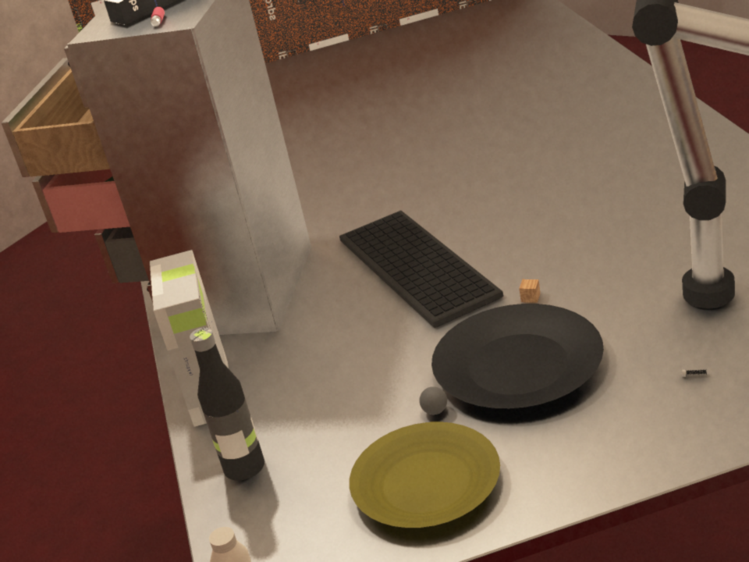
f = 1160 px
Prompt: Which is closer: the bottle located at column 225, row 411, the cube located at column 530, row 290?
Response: The bottle.

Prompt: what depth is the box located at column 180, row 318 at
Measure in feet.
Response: 5.4 feet.

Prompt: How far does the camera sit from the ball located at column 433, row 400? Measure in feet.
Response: 5.3 feet.

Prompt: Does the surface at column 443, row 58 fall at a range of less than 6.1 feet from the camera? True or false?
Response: False.

